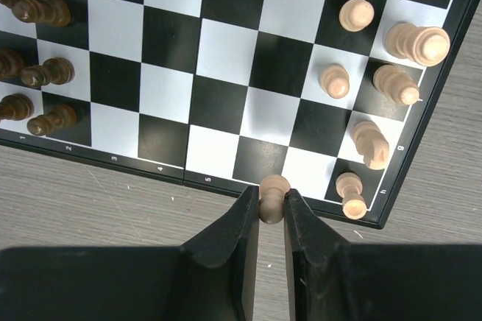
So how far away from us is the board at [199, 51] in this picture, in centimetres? ~18.2cm.
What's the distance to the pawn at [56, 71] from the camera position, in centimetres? ~18.1cm.
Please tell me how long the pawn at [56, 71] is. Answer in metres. ~0.027m.
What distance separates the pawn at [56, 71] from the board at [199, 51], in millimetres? ~83mm.
